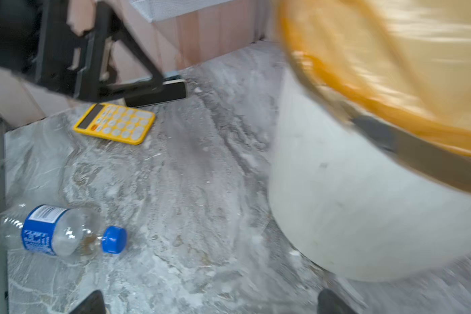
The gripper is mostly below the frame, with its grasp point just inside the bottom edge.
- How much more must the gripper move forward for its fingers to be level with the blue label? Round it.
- 15cm
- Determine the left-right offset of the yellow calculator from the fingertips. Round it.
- 19cm left
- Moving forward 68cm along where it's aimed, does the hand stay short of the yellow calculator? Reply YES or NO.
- NO
